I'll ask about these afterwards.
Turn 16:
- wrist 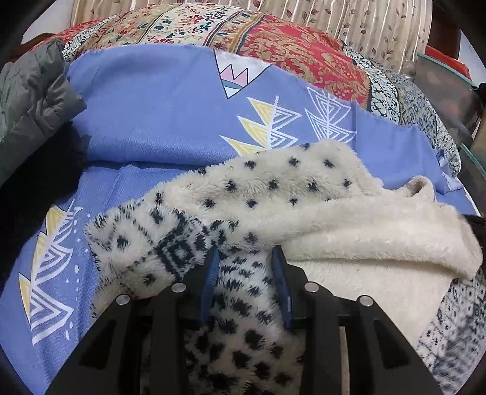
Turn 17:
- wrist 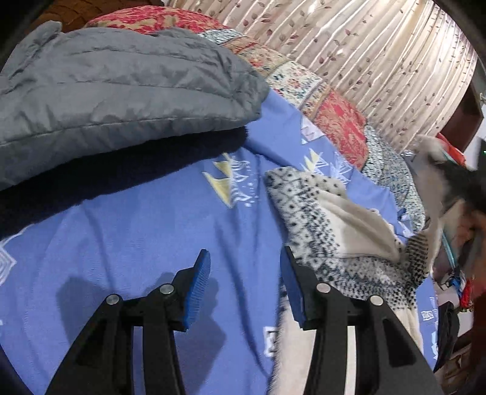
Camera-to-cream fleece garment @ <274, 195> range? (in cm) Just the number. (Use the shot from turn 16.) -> 11.7
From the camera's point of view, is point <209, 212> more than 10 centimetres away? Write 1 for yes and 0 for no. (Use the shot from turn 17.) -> 1
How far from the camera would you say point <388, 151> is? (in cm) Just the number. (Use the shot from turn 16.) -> 21.6
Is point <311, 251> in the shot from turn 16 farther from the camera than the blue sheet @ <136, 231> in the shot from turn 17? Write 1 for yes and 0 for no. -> 0
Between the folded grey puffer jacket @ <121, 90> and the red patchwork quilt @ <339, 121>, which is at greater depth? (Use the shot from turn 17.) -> red patchwork quilt
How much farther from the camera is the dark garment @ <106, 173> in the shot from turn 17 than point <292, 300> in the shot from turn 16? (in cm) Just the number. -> 9.2
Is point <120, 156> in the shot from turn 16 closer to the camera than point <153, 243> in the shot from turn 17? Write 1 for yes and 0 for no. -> 1
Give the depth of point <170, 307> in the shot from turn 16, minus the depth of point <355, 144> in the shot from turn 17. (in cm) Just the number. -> -43.6
